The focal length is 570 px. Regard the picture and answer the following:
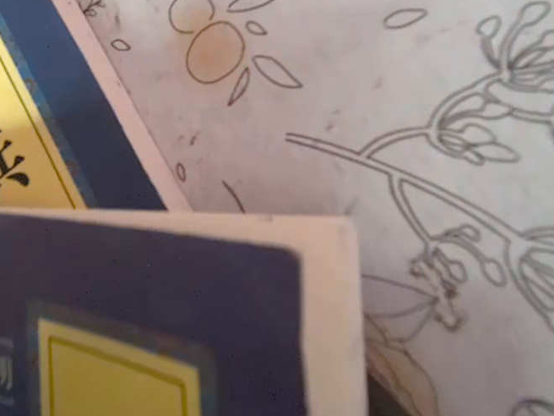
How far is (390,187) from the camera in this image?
0.11 m

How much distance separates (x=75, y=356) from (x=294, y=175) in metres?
0.05

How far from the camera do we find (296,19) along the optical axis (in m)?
0.11

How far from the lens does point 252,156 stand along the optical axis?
0.373 feet

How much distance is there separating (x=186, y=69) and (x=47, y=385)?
0.06 metres

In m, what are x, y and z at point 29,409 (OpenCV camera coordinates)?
(-0.037, 0.028, 0.086)

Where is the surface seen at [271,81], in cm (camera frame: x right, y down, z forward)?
(-0.1, -2.3, 11.3)

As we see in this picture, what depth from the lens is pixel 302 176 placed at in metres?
0.11

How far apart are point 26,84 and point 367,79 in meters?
0.07

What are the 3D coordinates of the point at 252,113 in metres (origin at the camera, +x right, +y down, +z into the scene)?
(-0.005, -0.017, 0.113)

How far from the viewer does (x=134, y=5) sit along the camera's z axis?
0.384 ft

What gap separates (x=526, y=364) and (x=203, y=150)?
0.200 ft

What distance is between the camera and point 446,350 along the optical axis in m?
0.11

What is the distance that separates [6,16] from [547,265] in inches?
4.18

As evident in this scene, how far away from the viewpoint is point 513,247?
0.11 m

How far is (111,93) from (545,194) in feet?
0.25

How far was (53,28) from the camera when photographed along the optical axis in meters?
0.11

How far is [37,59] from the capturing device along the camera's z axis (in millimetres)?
106
